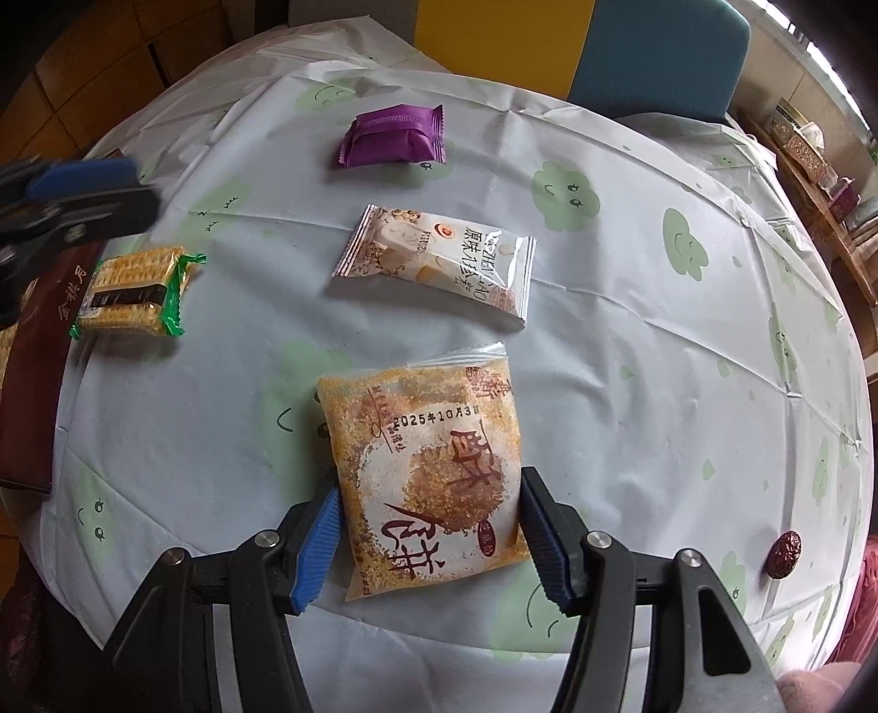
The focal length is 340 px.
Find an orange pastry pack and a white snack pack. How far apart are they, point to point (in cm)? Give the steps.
Orange pastry pack: at (423, 467), depth ≈ 10.5 cm
White snack pack: at (439, 264), depth ≈ 13.6 cm
Offset across the image ≈ 7.7 cm
Depth offset = 13.6 - 10.5 = 3.1 cm
Straight-line distance = √(offset across the image² + depth offset²) = √(7.7² + 3.1²) = 8.3 cm
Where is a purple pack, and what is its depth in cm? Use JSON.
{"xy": [393, 137], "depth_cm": 15.5}
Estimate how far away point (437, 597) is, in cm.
11.0
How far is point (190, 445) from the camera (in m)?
0.121
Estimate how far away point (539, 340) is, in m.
0.145
